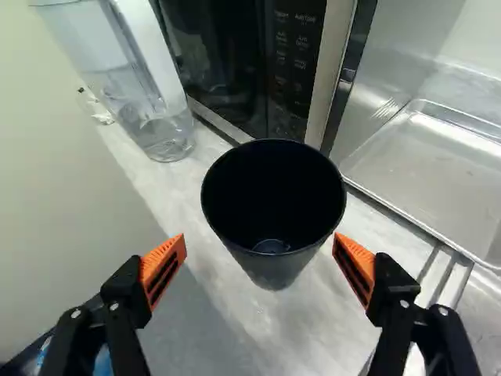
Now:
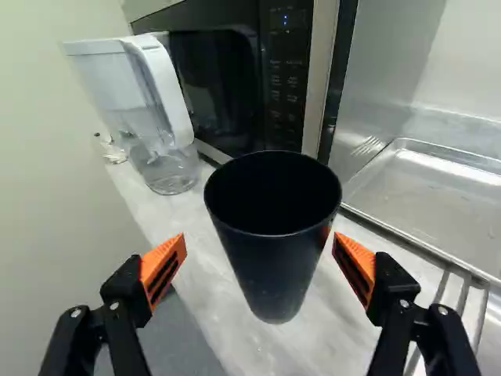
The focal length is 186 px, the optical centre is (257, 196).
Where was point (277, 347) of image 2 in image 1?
[274, 310]
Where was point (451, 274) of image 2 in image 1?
[440, 252]
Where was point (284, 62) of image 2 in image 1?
[293, 16]
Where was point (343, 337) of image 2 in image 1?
[332, 303]
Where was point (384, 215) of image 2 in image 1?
[386, 189]
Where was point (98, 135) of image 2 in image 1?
[82, 90]
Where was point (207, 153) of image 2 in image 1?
[203, 114]
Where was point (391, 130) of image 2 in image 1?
[410, 89]
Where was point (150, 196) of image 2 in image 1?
[147, 163]
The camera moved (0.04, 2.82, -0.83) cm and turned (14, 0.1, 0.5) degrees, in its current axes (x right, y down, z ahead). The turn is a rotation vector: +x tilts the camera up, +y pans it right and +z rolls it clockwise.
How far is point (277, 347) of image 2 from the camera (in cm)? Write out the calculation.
Match in image 1: (274, 310)
Lens distortion: small
With the camera's turn undone = (274, 310) rotated by (-14, -0.1, -0.5) degrees = (279, 385)
Disparity in y = 385 - 347 = 38 px
Pixels from centre = 385 - 196 = 189 px
Depth = (focal length * move down - pixels from centre * move ahead) / disparity = (186 * 2.82 - 189 * (-0.83)) / 38 = (524.52 - (-156.87)) / 38 = 681.39 / 38 = 17.9 cm
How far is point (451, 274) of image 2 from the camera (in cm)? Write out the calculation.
Match in image 1: (440, 252)
Lens distortion: too large to triangulate
Depth ~ 21.3 cm
